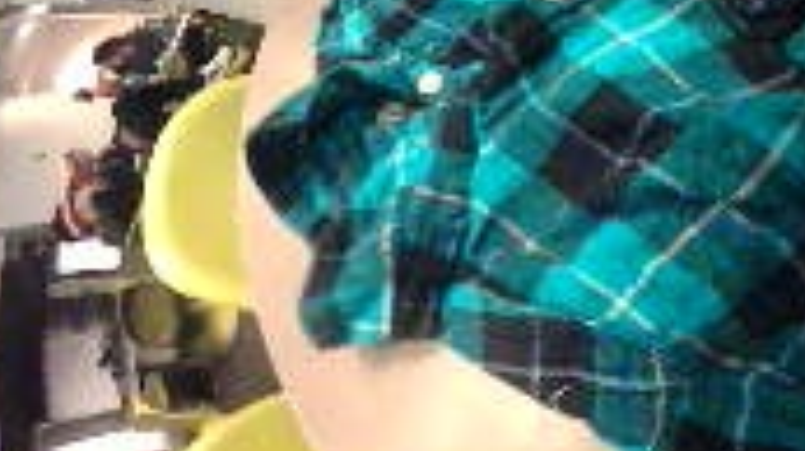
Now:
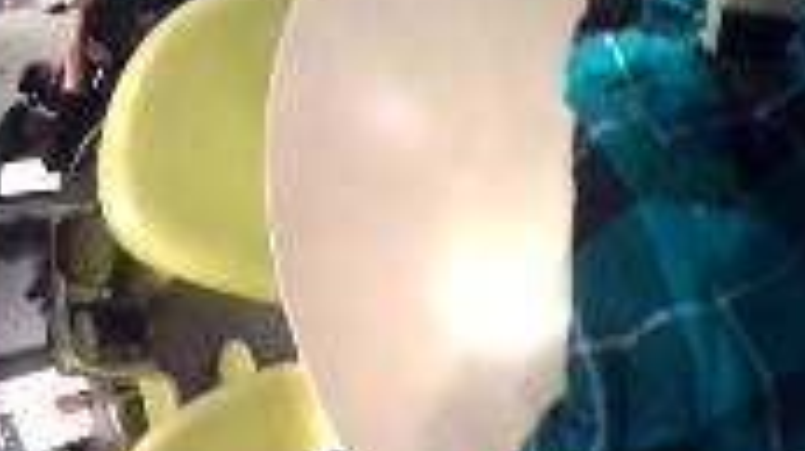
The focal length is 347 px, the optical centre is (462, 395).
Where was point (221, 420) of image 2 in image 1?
[261, 431]
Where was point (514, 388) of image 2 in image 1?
hidden
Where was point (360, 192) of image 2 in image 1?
hidden
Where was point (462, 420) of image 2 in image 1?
hidden
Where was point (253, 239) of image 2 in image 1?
hidden
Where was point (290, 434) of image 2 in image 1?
hidden
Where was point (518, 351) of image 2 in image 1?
hidden
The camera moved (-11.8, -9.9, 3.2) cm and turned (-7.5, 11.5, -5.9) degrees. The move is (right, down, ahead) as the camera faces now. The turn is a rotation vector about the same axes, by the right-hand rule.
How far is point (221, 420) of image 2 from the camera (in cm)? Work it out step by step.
Match in image 1: (261, 431)
Lens distortion: too large to triangulate
Estimated depth ≈ 53.5 cm
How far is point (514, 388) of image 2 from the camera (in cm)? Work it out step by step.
Match in image 1: hidden, so can't triangulate
Estimated depth ≈ 14.0 cm
